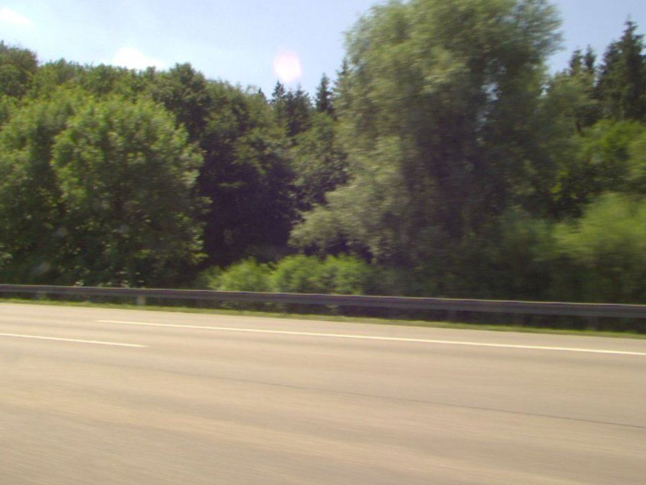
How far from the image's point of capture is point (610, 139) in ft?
131

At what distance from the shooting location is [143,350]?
1174 cm

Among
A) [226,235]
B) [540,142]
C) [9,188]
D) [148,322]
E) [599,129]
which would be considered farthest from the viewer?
[226,235]

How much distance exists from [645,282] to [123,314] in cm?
1720

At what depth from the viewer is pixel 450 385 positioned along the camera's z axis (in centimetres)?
811

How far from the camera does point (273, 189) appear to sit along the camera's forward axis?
50.2 m

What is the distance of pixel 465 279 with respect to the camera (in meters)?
25.1

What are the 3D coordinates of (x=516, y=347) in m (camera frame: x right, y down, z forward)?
(3.66, 1.90, 12.40)

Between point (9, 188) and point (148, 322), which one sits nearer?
point (148, 322)

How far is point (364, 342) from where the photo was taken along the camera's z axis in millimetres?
13351

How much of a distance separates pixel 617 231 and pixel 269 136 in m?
33.5

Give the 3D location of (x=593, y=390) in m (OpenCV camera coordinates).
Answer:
(3.25, 1.70, 7.83)

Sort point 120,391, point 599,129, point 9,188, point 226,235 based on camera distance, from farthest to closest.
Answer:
1. point 226,235
2. point 599,129
3. point 9,188
4. point 120,391

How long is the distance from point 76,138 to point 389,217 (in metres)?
16.9

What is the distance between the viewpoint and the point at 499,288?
2390cm

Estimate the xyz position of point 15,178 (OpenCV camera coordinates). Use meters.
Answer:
(-16.97, -3.39, 37.59)

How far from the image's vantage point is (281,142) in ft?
167

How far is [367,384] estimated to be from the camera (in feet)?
26.8

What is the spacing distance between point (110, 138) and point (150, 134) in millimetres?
3514

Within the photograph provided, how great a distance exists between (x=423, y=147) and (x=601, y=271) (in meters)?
8.16

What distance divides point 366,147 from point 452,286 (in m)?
9.93

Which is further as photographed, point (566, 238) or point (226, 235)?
point (226, 235)
